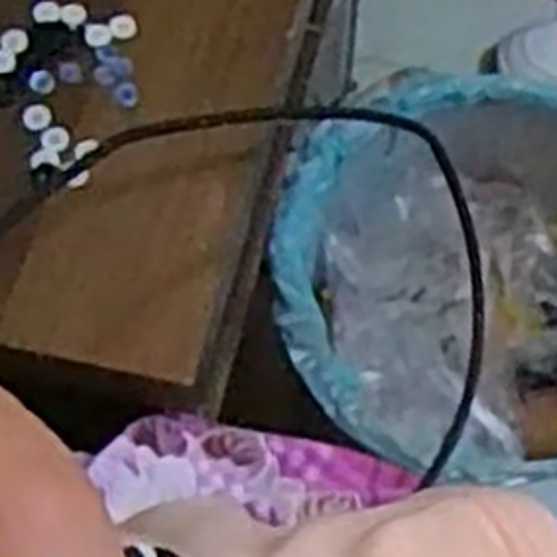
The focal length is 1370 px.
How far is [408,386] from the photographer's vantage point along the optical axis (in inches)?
31.73

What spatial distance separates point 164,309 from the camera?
23.98 inches

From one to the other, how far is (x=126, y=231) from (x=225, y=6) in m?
0.11

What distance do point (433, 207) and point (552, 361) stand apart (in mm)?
111

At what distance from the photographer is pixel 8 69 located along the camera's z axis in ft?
1.91

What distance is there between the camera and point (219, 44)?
596 mm

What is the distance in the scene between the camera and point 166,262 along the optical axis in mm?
594

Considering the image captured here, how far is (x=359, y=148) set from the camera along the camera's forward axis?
0.81 metres

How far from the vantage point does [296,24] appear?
1.952ft

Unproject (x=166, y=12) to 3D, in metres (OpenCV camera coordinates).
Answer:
(-0.050, -0.119, 0.607)

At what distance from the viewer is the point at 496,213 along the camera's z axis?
77.6 centimetres

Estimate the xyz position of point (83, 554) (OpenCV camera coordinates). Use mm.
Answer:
(-21, 30, 153)

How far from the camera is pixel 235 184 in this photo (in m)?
0.57

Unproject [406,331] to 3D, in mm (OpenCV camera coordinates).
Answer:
(74, 30, 798)
